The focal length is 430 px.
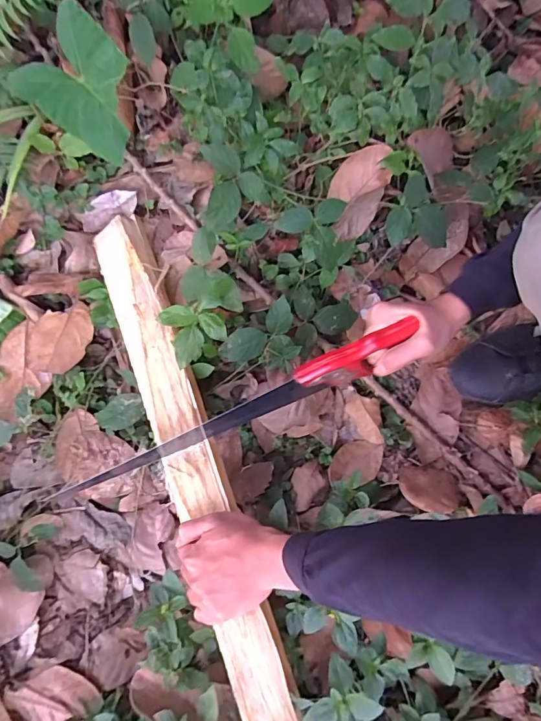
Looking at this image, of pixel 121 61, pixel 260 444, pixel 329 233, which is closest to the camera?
pixel 121 61

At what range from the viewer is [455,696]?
1.494 feet

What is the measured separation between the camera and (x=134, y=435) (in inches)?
22.94

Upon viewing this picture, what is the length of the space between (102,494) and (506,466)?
1.717 feet

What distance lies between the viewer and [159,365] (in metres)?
0.560

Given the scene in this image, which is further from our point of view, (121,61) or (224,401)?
(224,401)

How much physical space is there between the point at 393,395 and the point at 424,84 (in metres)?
0.367

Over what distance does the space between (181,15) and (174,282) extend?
37.3cm

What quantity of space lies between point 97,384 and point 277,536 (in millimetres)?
331

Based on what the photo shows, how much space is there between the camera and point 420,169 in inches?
21.54

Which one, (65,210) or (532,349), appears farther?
(65,210)

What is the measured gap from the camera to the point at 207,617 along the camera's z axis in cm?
43.9

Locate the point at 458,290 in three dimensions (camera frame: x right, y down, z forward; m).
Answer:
(0.200, -0.074, 0.457)

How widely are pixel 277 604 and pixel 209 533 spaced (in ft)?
0.405

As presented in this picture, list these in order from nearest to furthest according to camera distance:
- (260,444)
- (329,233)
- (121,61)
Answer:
(121,61) → (329,233) → (260,444)

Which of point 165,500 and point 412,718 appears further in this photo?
point 165,500

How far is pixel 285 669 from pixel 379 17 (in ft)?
2.889

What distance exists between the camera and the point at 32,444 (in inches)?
22.97

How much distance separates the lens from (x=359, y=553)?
0.320 metres

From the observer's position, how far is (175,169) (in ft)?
2.030

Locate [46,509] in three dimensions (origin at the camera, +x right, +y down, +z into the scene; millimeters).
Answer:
(-292, 195, 562)

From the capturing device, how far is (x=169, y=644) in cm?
44.3

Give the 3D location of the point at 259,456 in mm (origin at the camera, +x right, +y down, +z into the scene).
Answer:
(-15, 130, 581)
